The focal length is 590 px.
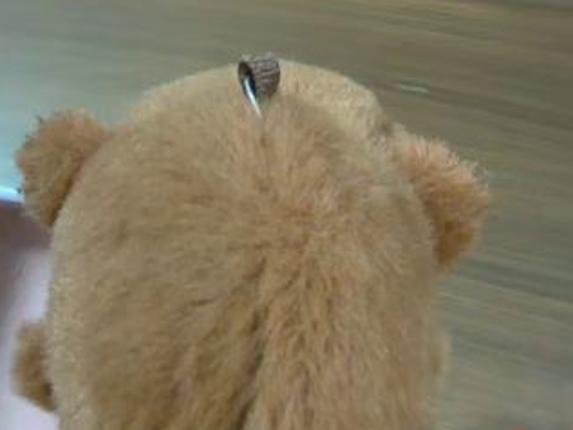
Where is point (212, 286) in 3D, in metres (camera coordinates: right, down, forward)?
(-0.009, 0.008, 0.069)

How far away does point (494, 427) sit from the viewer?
13.50 inches

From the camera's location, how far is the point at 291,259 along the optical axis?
6.9 cm

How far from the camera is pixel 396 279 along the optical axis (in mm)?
74

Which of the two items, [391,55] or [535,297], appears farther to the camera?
[391,55]

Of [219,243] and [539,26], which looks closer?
[219,243]

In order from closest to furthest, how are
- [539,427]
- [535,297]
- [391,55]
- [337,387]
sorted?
1. [337,387]
2. [539,427]
3. [535,297]
4. [391,55]

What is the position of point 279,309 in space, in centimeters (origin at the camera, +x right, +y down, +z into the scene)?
(-0.1, 1.1, 6.8)

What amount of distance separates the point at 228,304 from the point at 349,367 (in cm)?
1.6

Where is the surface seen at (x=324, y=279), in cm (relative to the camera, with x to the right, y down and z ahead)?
(0.4, 0.7, 7.0)

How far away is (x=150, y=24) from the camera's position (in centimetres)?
47.9

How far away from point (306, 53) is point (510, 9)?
16.7cm

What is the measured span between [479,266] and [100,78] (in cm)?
31.5

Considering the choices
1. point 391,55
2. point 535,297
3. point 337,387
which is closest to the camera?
point 337,387

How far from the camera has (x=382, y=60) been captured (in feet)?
1.49

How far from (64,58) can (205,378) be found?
0.46 metres

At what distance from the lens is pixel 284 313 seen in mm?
68

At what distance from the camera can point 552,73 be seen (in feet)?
1.46

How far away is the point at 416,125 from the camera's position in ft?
1.41

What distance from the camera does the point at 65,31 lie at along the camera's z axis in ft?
1.57

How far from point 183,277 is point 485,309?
0.33m

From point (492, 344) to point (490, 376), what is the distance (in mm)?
20

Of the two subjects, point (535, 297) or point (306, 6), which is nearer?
point (535, 297)
